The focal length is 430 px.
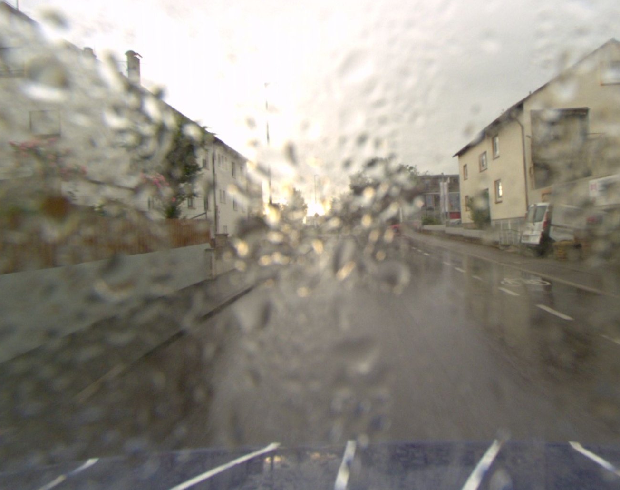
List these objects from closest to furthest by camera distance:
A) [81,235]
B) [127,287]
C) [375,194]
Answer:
[81,235]
[127,287]
[375,194]

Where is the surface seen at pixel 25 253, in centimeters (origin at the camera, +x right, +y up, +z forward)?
(-351, -9, 584)

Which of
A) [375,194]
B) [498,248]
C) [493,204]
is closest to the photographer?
[498,248]

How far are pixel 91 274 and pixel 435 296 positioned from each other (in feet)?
20.4

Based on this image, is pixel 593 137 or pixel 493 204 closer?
pixel 593 137

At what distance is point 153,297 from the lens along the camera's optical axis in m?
8.87

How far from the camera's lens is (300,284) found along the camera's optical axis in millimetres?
11638

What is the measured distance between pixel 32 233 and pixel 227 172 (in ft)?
93.7

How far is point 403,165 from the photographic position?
62.4m

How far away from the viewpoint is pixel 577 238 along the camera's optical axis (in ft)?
40.6

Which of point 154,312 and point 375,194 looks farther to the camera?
point 375,194

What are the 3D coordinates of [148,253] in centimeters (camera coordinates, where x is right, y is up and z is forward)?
(-310, -15, 891)

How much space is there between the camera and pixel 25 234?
5877mm

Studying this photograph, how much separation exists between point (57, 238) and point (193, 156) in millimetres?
5538

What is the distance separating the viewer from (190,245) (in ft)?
35.7

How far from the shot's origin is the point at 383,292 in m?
9.60

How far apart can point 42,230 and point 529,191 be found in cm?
2148

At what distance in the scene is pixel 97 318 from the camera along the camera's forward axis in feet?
23.1

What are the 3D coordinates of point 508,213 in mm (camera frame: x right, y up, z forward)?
(11960, 1875, 24602)

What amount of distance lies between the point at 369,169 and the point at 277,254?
142ft

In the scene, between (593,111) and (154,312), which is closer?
(154,312)

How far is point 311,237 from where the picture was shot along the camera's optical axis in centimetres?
3989

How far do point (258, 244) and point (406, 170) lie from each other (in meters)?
46.9
